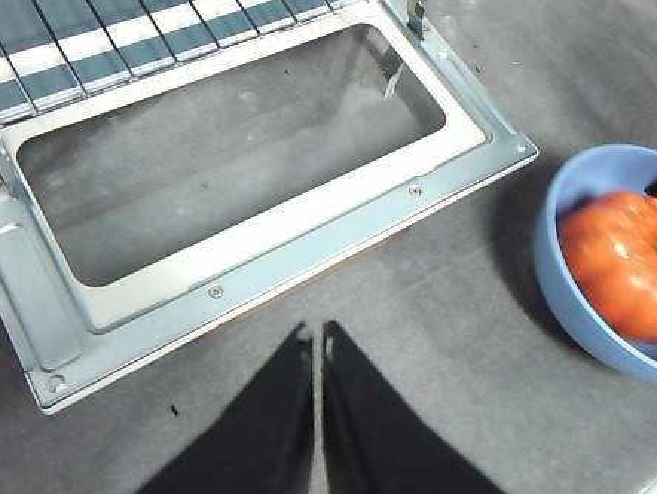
<question>Find a wide blue bowl. Give the pixel, then the depth in inches.</question>
<answer>x=574, y=197, 16.2 in</answer>
<question>Does this frame include the pumpkin?</question>
<answer>Yes</answer>
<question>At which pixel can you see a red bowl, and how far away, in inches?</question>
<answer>There isn't a red bowl in this view.</answer>
